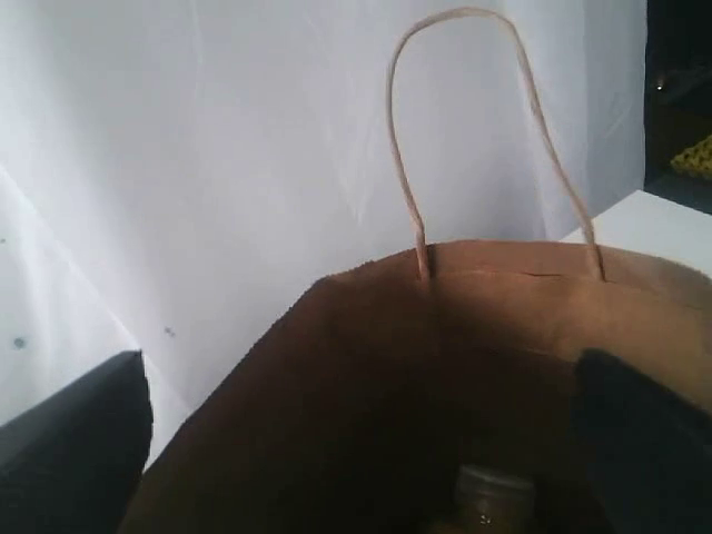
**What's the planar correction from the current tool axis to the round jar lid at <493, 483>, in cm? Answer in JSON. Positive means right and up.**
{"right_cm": 6.8, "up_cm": -13.6}

